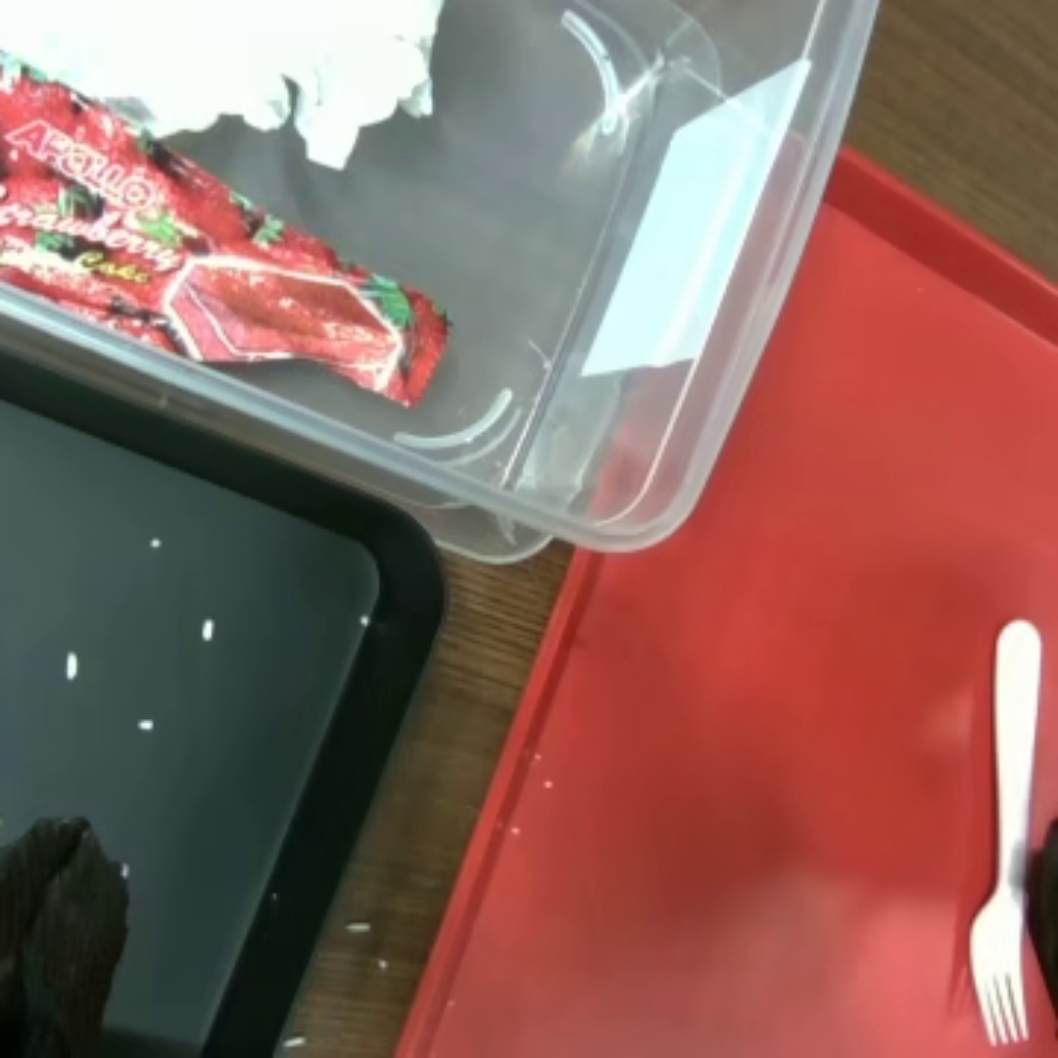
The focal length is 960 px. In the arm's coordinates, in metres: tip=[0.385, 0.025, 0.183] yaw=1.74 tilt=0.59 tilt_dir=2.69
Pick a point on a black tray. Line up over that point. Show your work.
Black tray: pixel (63, 474)
Spot straight below the gripper: (330, 655)
Gap right in the picture ≈ -0.069 m
Gap up in the picture ≈ 0.049 m
Picture right, in the arm's axes = (cos(yaw), sin(yaw)) = (cos(1.74), sin(1.74)) = (-0.168, 0.986)
Picture up, in the arm's axes = (-sin(yaw), cos(yaw)) = (-0.986, -0.168)
Move = gap right × picture right + gap up × picture up = -0.069 × (-0.168, 0.986) + 0.049 × (-0.986, -0.168) = (-0.037, -0.076) m
Goal = tip + move = (0.385, 0.025) + (-0.037, -0.076) = (0.348, -0.051) m
Distance to move = √((-0.037)² + (-0.076)²) = 0.085 m
Lined up already (within 0.02 m)? 0.085 ≥ 0.02, so no
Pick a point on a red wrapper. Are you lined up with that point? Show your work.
Red wrapper: pixel (42, 192)
Spot straight below the gripper: (330, 655)
Gap right in the picture ≈ -0.073 m
Gap up in the picture ≈ 0.119 m
Picture right, in the arm's axes = (cos(yaw), sin(yaw)) = (cos(1.74), sin(1.74)) = (-0.168, 0.986)
Picture up, in the arm's axes = (-sin(yaw), cos(yaw)) = (-0.986, -0.168)
Move = gap right × picture right + gap up × picture up = -0.073 × (-0.168, 0.986) + 0.119 × (-0.986, -0.168) = (-0.105, -0.092) m
Goal = tip + move = (0.385, 0.025) + (-0.105, -0.092) = (0.280, -0.067) m
Distance to move = √((-0.105)² + (-0.092)²) = 0.140 m
Lined up (within 0.02 m)? 0.140 ≥ 0.02, so no
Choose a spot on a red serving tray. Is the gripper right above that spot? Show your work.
Red serving tray: pixel (983, 471)
Spot straight below the gripper: (330, 655)
Gap right in the picture ≈ 0.243 m
Gap up in the picture ≈ 0.061 m
Picture right, in the arm's axes = (cos(yaw), sin(yaw)) = (cos(1.74), sin(1.74)) = (-0.168, 0.986)
Picture up, in the arm's axes = (-sin(yaw), cos(yaw)) = (-0.986, -0.168)
Move = gap right × picture right + gap up × picture up = 0.243 × (-0.168, 0.986) + 0.061 × (-0.986, -0.168) = (-0.101, 0.229) m
Goal = tip + move = (0.385, 0.025) + (-0.101, 0.229) = (0.284, 0.254) m
Distance to move = √((-0.101)² + 0.229²) = 0.250 m
Lined up (within 0.02 m)? 0.250 ≥ 0.02, so no
